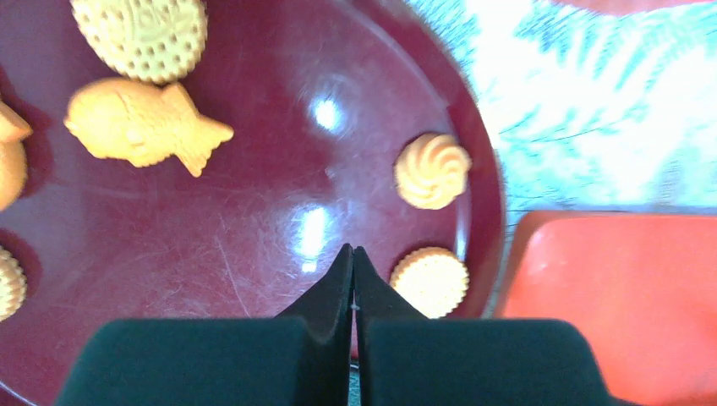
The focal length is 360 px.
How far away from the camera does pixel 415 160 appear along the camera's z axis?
190mm

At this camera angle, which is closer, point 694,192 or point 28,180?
point 28,180

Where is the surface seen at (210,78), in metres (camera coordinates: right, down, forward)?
(-0.068, -0.059, 0.165)

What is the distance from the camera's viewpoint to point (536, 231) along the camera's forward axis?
22.8cm

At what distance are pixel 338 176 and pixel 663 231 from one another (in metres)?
0.241

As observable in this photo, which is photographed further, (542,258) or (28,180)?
(542,258)

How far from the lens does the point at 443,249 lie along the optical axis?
0.707ft

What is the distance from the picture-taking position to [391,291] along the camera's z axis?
97 mm

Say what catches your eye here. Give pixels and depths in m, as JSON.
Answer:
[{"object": "round cookie", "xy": [431, 279], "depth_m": 0.214}, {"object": "fish cookie", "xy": [144, 123], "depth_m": 0.150}]

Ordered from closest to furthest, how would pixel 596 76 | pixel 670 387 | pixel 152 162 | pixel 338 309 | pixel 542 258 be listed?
pixel 338 309
pixel 152 162
pixel 596 76
pixel 542 258
pixel 670 387

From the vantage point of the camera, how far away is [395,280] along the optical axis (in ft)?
0.701

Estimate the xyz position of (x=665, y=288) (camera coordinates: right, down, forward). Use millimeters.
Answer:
(237, 64, 280)

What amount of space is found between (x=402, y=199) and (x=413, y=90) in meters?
0.058

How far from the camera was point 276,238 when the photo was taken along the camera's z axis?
0.647 ft

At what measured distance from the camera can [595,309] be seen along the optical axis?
0.893ft

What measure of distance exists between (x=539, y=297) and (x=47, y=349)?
0.301 meters

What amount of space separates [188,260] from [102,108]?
8.3 cm

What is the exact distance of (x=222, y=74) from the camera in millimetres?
165
